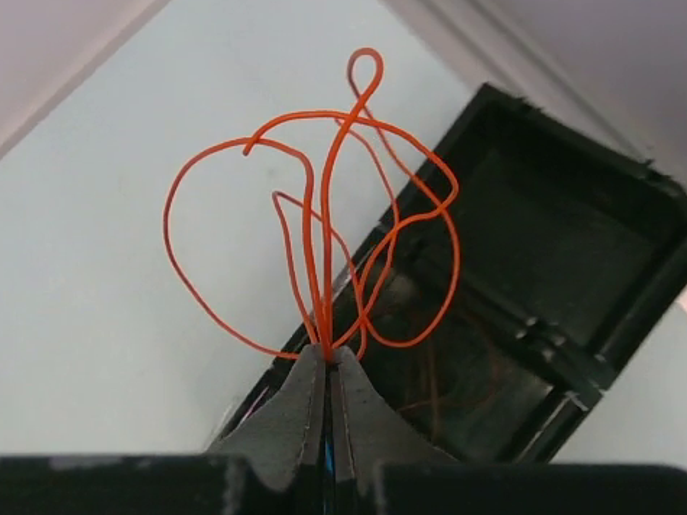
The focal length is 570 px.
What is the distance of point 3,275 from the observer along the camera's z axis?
0.574m

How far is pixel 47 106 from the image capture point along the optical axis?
61.2 cm

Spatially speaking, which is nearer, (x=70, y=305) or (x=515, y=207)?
(x=515, y=207)

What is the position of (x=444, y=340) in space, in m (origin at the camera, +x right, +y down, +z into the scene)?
(0.075, 0.063, 0.422)

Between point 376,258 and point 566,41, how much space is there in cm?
23.9

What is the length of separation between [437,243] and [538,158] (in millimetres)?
101

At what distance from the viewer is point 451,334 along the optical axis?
42.2cm

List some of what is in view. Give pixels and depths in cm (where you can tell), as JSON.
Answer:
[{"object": "looping bright orange wire", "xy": [324, 233]}, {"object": "black plastic compartment tray", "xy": [587, 262], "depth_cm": 40.8}]

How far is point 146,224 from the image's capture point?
534mm

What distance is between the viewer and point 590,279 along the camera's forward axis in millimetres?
404

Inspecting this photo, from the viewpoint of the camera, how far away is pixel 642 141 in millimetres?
460

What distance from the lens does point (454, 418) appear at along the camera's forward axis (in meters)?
0.407

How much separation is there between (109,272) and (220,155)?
0.154 metres

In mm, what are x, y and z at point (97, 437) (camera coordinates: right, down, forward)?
(-222, 162, 494)

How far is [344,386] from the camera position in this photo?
0.363 ft

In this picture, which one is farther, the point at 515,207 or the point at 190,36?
the point at 190,36

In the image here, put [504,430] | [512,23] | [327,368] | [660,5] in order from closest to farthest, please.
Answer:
[327,368] < [660,5] < [504,430] < [512,23]

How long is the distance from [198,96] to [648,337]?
1.442 feet
